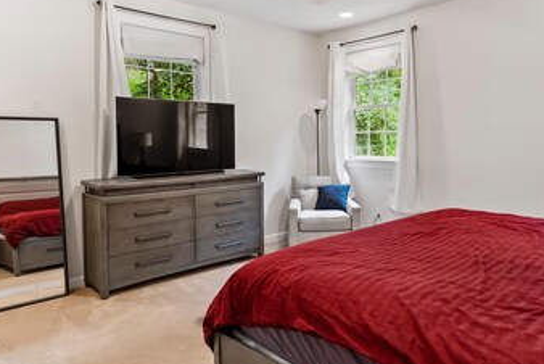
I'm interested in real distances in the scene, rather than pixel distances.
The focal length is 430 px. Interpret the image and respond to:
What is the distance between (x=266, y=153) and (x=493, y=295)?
12.3ft

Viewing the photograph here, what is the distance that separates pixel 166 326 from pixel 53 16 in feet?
8.49

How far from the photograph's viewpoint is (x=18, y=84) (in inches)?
137

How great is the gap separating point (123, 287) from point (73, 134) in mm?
1329

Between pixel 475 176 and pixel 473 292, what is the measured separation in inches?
112

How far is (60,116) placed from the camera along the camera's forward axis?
3685 millimetres

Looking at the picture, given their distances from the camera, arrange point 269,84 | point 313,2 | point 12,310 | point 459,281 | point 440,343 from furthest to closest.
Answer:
1. point 269,84
2. point 313,2
3. point 12,310
4. point 459,281
5. point 440,343

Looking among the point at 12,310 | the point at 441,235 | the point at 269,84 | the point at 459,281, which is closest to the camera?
the point at 459,281

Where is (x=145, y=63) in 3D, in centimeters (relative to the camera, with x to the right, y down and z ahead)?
(-118, -115, 413)

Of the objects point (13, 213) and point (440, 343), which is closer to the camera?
point (440, 343)

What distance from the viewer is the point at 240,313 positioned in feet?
5.81

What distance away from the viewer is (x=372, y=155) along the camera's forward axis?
4985 millimetres

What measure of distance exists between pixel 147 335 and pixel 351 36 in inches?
150

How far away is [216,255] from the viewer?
4.16 m

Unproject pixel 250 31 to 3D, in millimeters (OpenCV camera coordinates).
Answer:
(-223, -1709, 4698)

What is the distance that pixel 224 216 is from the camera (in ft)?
13.7

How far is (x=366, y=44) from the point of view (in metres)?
4.78

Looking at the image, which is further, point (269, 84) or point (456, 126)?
point (269, 84)

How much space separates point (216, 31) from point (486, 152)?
9.64 feet

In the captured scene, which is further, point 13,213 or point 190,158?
point 190,158

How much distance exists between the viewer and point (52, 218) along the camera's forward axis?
362 centimetres

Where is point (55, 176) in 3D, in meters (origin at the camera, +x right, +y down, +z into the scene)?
(-1.70, -0.07, 3.63)

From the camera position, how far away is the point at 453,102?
399 cm
